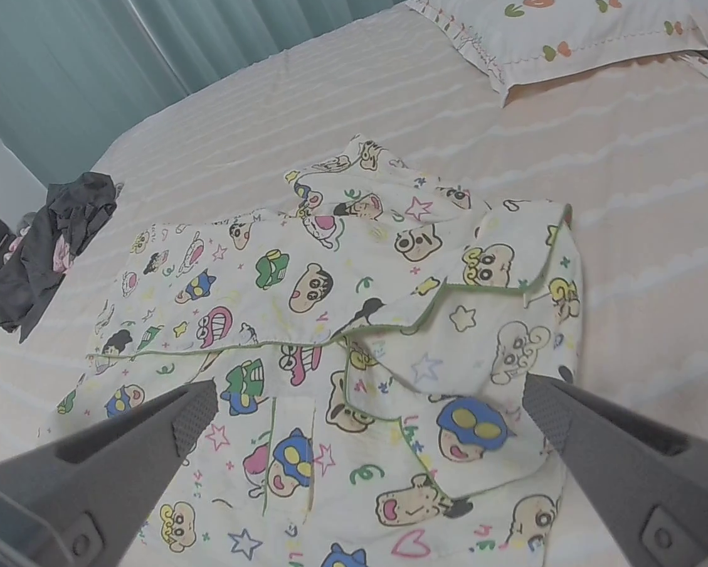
Of the two, pixel [204, 148] and pixel [345, 468], the farther is pixel [204, 148].
Looking through the camera, pixel [286, 17] is about 1146mm away.
Along the camera's viewing axis, pixel [496, 392] is 204mm out.
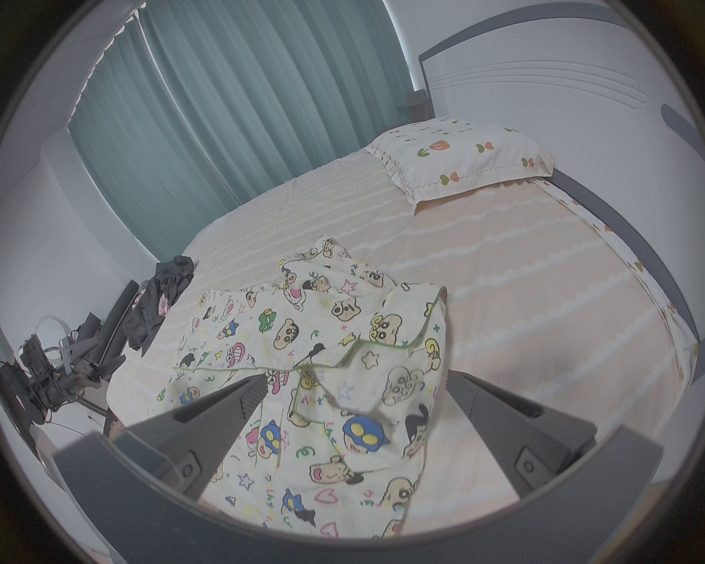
Of the two, pixel [199, 346] and pixel [205, 204], the farther is pixel [205, 204].
Looking through the camera, pixel [238, 344] is about 312mm away.
Along the camera's viewing axis, pixel [477, 172] is 342mm out.
